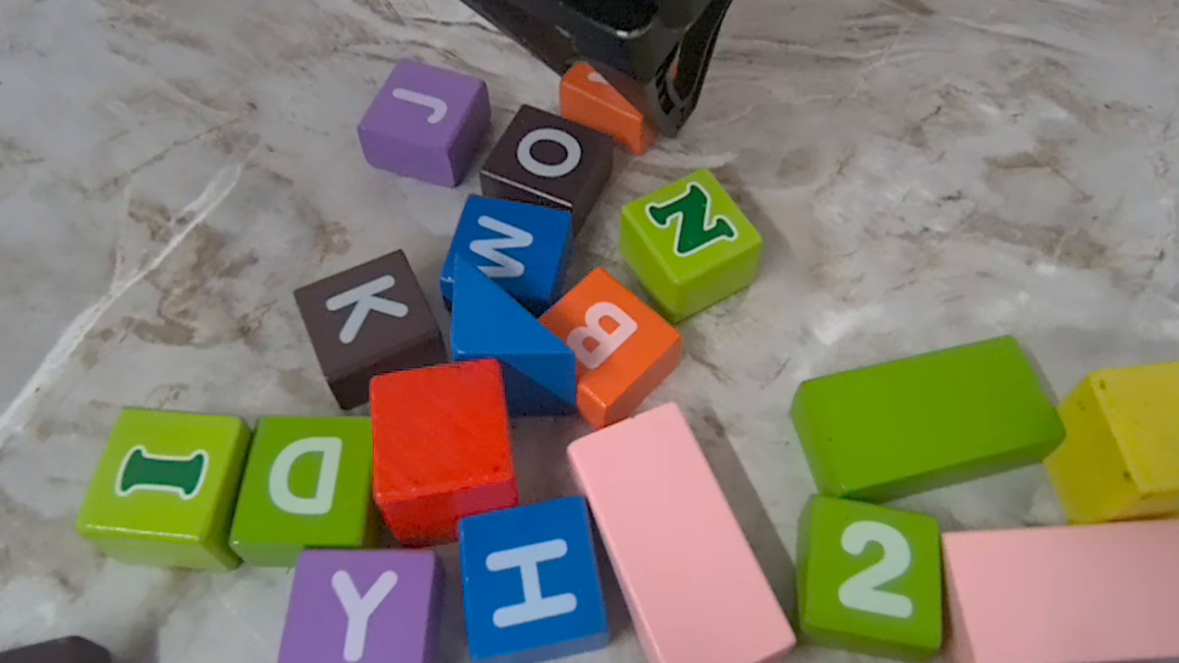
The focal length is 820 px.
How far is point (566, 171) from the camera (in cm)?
23.4
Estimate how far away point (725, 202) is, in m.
0.225
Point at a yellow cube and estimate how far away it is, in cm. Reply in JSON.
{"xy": [1151, 457], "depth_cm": 18.3}
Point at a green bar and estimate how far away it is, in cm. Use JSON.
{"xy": [948, 415], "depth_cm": 20.1}
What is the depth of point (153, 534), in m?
0.175
